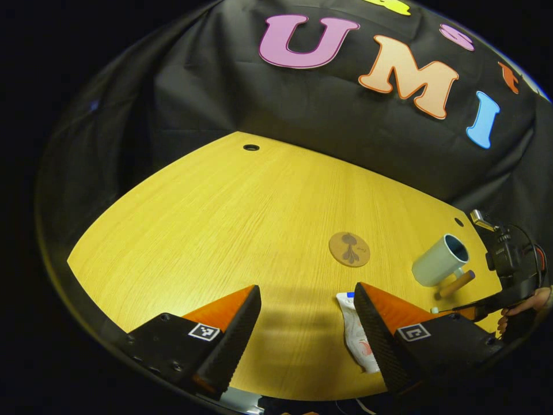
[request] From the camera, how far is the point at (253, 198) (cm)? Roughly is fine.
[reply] 39
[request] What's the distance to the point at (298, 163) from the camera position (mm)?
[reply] 553
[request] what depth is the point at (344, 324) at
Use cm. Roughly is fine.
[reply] 20
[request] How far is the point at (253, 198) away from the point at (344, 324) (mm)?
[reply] 316
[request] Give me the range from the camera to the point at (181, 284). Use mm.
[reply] 213
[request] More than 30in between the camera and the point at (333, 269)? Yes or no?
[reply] no
